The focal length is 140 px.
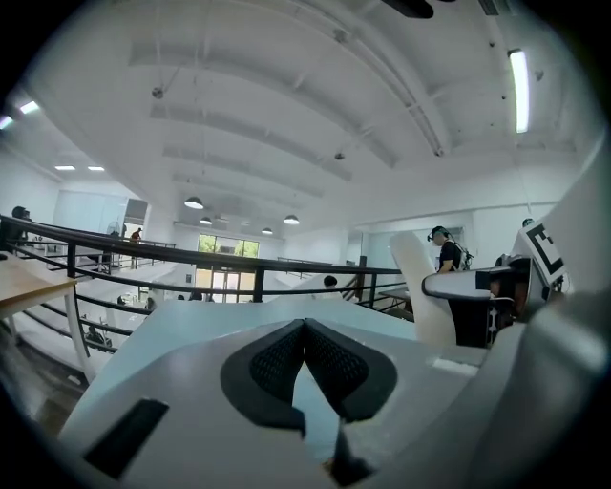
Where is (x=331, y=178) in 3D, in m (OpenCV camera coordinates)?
(0.864, -2.188, 4.454)

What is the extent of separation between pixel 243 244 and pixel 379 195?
600.6cm

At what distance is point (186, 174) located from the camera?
12.858 ft

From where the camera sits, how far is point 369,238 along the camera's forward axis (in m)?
5.650

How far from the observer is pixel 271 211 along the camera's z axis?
6781 millimetres

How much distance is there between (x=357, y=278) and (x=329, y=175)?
10.743 feet

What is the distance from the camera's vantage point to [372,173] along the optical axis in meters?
3.852

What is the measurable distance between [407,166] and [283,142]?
3.234 m

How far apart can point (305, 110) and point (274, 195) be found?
3679mm

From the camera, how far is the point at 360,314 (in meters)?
0.782

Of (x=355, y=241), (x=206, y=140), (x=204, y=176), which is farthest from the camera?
(x=355, y=241)

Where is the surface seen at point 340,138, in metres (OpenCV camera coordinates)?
(0.805, -2.463, 2.838)

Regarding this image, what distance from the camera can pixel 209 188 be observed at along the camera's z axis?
4927 mm

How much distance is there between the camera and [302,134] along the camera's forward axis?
2.877 meters

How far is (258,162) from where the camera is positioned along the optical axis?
3.967 metres

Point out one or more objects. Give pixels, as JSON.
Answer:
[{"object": "handset", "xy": [416, 286]}]

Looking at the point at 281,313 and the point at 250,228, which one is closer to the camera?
the point at 281,313

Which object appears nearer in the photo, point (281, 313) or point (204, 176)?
point (281, 313)
